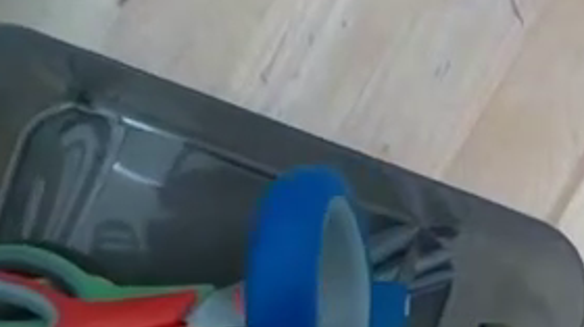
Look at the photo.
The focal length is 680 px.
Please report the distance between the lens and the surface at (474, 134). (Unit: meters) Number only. 0.276
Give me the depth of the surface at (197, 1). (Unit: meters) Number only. 0.264
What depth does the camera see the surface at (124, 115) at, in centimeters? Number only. 25.7
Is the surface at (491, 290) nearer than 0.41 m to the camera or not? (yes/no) Yes.
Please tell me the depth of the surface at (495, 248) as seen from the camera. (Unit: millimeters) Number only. 272
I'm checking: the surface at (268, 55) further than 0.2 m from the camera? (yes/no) Yes.
